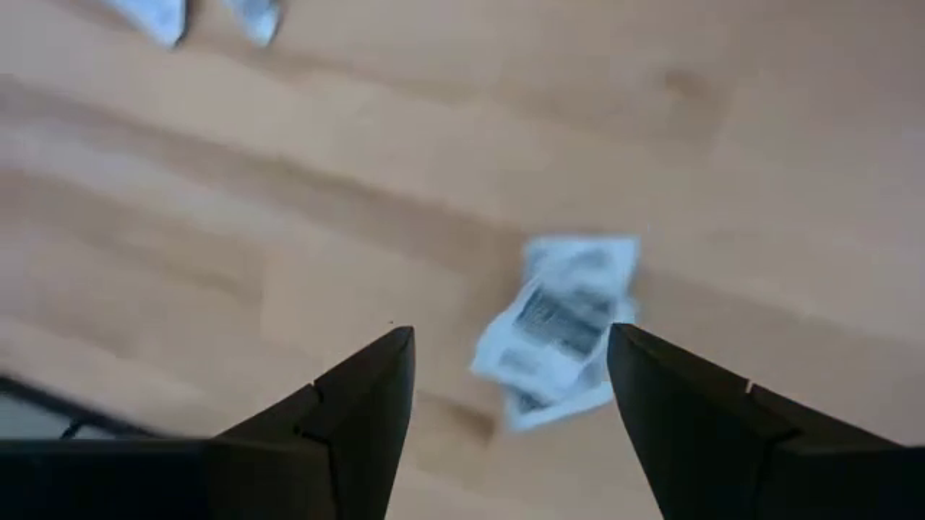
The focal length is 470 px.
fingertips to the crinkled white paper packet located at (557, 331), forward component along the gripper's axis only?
78 millimeters
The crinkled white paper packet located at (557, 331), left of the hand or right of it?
right
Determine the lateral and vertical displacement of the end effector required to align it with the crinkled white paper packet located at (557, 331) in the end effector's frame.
right 28 millimeters, then down 41 millimeters
